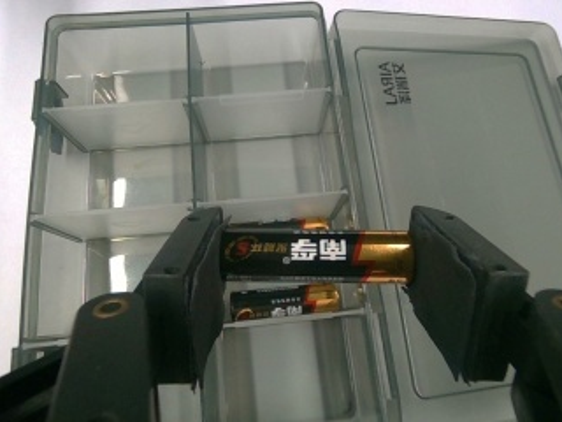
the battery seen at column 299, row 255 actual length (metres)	0.042
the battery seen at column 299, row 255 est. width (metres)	0.011
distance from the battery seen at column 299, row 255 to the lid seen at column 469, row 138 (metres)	0.172
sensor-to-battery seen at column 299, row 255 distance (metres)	0.082
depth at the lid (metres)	0.212
